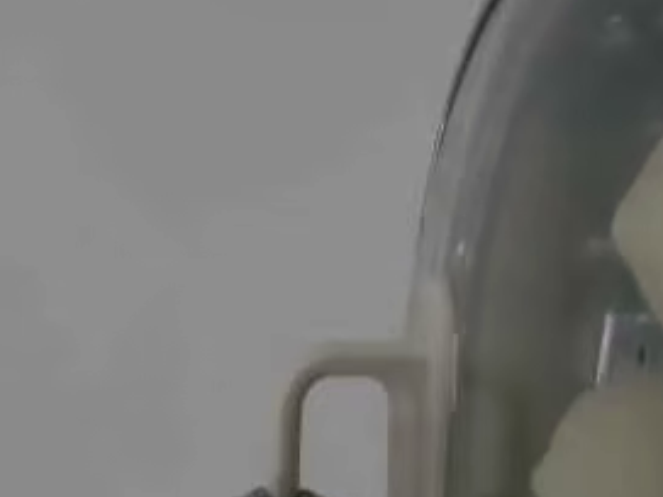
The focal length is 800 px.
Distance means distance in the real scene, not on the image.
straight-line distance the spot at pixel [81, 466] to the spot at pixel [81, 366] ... 7 centimeters.
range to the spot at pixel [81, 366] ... 53 centimeters.
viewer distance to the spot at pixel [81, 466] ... 52 centimeters.
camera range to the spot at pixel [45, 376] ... 53 centimeters.
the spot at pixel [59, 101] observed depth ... 55 centimeters.
